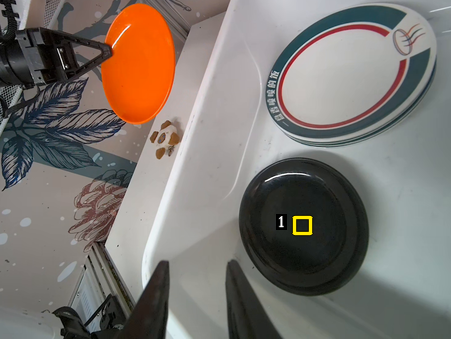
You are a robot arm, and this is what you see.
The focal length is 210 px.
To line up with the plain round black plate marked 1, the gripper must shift right.
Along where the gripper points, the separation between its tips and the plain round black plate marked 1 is 132 mm.
